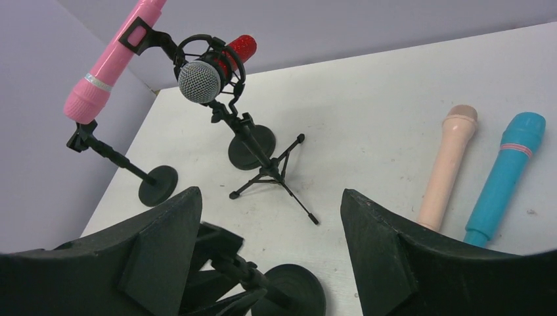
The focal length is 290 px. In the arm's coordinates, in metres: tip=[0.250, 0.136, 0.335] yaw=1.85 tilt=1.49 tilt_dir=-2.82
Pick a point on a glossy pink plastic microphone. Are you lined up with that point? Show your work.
Glossy pink plastic microphone: pixel (89, 95)
Going straight down, the gripper lands at: (368, 295)
Offset right in the image ≈ -0.295 m
Offset up in the image ≈ 0.228 m
Image right, in the arm's axes = (cos(yaw), sin(yaw)) = (cos(1.85), sin(1.85)) = (-0.276, 0.961)
Image up, in the arm's axes = (-sin(yaw), cos(yaw)) = (-0.961, -0.276)
Move = offset right * image right + offset up * image up = -0.295 * (-0.276, 0.961) + 0.228 * (-0.961, -0.276) = (-0.138, -0.346) m
Target = tip + move = (0.250, 0.136) + (-0.138, -0.346) = (0.112, -0.210) m
Distance to move = sqrt((-0.138)^2 + (-0.346)^2) = 0.373 m
Lined up (within 0.02 m)? 0.373 >= 0.02, so no
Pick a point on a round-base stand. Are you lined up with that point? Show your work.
Round-base stand: pixel (293, 280)
Going straight down, the gripper lands at: (368, 295)
Offset right in the image ≈ -0.098 m
Offset up in the image ≈ 0.022 m
Image right, in the arm's axes = (cos(yaw), sin(yaw)) = (cos(1.85), sin(1.85)) = (-0.276, 0.961)
Image up, in the arm's axes = (-sin(yaw), cos(yaw)) = (-0.961, -0.276)
Move = offset right * image right + offset up * image up = -0.098 * (-0.276, 0.961) + 0.022 * (-0.961, -0.276) = (0.006, -0.100) m
Target = tip + move = (0.250, 0.136) + (0.006, -0.100) = (0.256, 0.036) m
Distance to move = sqrt(0.006^2 + (-0.100)^2) = 0.100 m
Lined up (within 0.02 m)? 0.100 >= 0.02, so no
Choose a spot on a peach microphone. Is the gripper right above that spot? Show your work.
Peach microphone: pixel (461, 120)
Going straight down, the gripper lands at: (368, 295)
Offset right in the image ≈ 0.191 m
Offset up in the image ≈ 0.231 m
Image right, in the arm's axes = (cos(yaw), sin(yaw)) = (cos(1.85), sin(1.85)) = (-0.276, 0.961)
Image up, in the arm's axes = (-sin(yaw), cos(yaw)) = (-0.961, -0.276)
Move = offset right * image right + offset up * image up = 0.191 * (-0.276, 0.961) + 0.231 * (-0.961, -0.276) = (-0.275, 0.120) m
Target = tip + move = (0.250, 0.136) + (-0.275, 0.120) = (-0.025, 0.256) m
Distance to move = sqrt((-0.275)^2 + 0.120^2) = 0.300 m
Lined up (within 0.02 m)? 0.300 >= 0.02, so no
